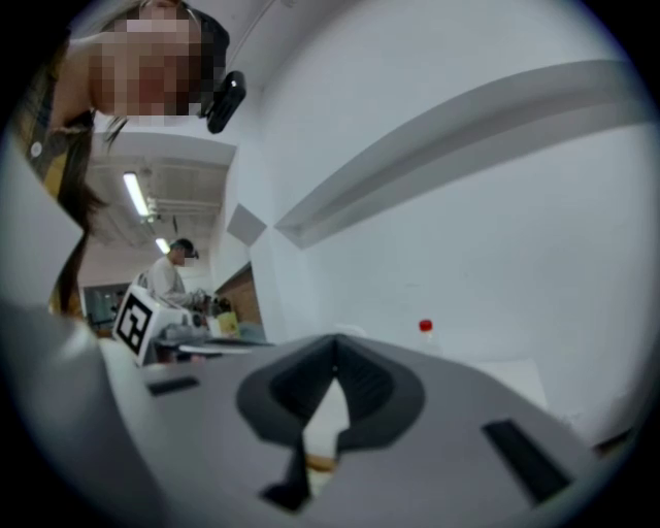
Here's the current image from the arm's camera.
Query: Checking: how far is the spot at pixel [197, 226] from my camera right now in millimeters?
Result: about 3168mm
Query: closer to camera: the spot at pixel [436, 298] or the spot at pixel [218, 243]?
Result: the spot at pixel [436, 298]
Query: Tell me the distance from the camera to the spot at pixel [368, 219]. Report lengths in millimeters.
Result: about 591mm
